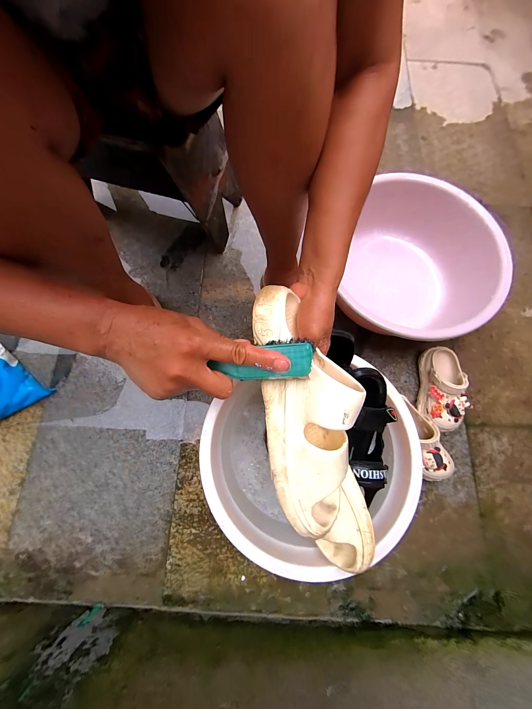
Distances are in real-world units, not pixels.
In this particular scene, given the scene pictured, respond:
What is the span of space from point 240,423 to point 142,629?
0.35 meters

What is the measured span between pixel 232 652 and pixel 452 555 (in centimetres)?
41.5

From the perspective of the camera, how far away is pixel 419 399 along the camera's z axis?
546 mm

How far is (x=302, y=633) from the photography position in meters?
0.40

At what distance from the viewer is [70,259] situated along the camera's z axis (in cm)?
27.4

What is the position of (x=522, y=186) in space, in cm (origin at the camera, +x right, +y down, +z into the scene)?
(72.7, -47.7, 72.1)

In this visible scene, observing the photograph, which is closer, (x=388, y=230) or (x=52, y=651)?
(x=52, y=651)

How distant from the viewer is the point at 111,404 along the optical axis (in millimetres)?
542

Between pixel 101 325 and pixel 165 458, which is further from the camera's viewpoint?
pixel 165 458

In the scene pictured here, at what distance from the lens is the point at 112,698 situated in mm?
308

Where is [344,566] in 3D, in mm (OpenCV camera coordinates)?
(108, 292, 351)

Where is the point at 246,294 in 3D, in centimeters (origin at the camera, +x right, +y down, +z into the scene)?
(-4.8, -14.5, 61.3)

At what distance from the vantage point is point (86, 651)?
1.185 feet

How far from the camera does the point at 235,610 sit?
1.462ft

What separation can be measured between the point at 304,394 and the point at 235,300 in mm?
406

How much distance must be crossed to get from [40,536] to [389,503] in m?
0.63

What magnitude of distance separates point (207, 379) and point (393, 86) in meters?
0.36

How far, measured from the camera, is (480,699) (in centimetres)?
32.7

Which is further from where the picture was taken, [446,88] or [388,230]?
[446,88]

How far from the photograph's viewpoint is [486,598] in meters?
0.45

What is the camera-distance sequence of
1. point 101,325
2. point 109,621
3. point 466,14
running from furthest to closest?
point 466,14, point 109,621, point 101,325

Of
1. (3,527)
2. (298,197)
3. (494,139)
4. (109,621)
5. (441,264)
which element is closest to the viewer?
(298,197)

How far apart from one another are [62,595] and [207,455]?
1.237ft
